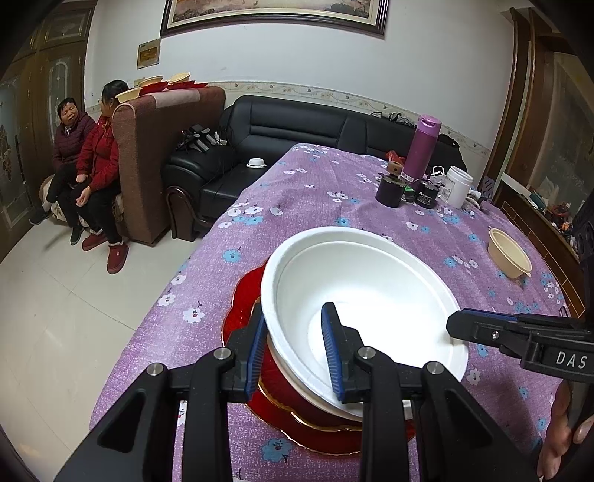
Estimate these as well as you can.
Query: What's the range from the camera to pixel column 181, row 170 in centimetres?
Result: Roughly 110.0 cm.
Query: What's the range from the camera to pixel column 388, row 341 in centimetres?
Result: Roughly 15.4 cm.
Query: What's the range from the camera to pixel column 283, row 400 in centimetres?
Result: Roughly 13.2 cm.
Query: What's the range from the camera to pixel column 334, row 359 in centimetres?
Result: Roughly 8.0 cm.
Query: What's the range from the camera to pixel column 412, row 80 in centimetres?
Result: Roughly 121.6 cm.
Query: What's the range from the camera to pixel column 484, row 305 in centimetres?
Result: Roughly 26.3 cm.
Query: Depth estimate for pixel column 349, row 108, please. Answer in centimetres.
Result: I'd say 147.0 cm.
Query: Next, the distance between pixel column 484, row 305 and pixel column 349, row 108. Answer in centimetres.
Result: Around 168.5 cm.
